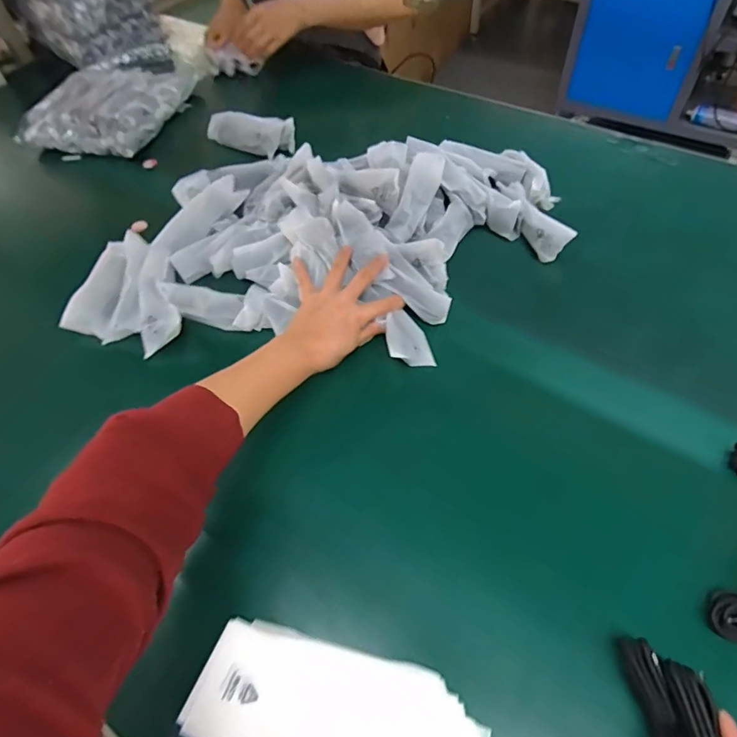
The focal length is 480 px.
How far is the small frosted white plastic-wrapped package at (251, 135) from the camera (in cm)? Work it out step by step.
Edge pixels: (206, 130), (295, 141)
Actual size ≈ 15.3 cm
Apparent size = sqrt((295 - 206)^2 + (141 - 130)^2) = 90 px
Depth = focal length * actual size / apparent size = 480 * 15.3 / 90 = 81.6 cm
